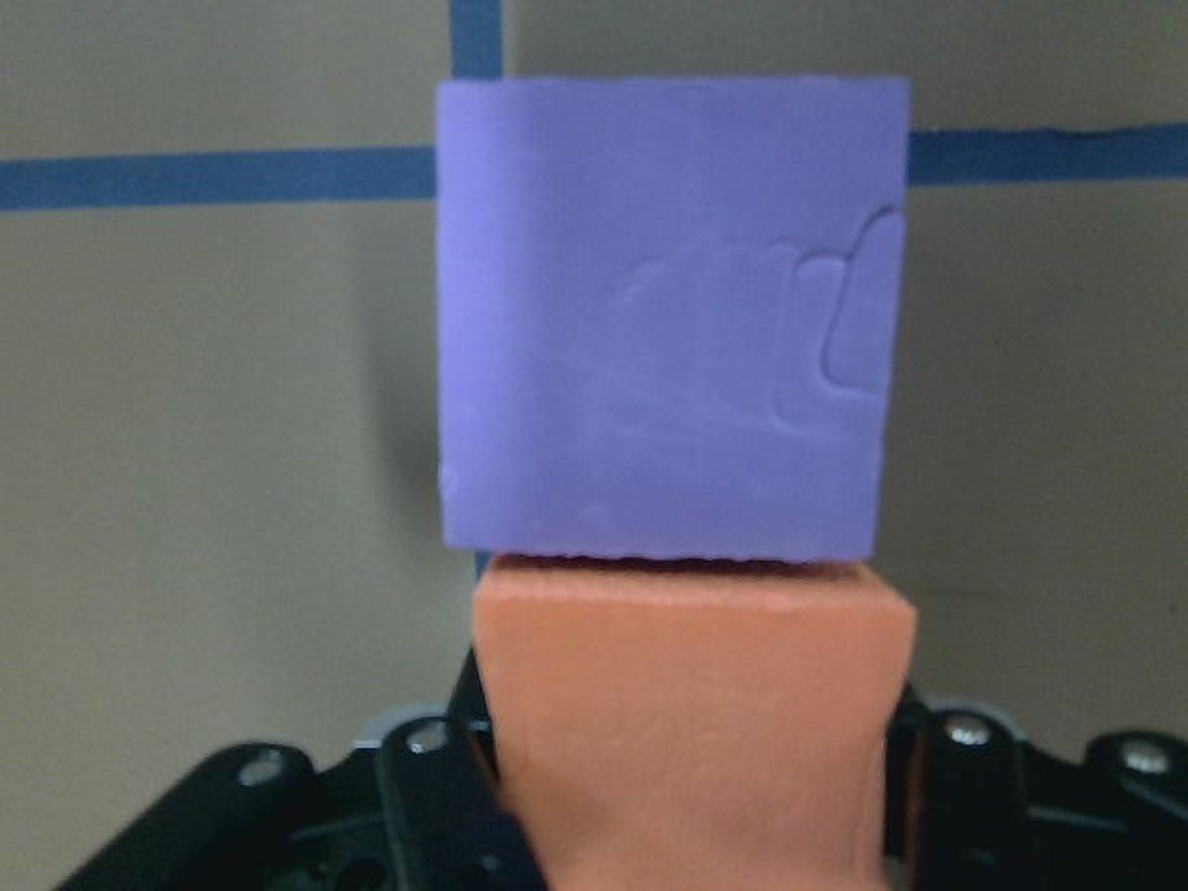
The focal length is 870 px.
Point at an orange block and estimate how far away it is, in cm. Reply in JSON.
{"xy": [698, 726], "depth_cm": 11.6}
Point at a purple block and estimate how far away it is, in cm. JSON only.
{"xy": [669, 316], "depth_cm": 11.0}
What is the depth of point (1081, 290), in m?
0.16
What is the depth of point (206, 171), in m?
0.17
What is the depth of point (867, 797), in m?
0.09
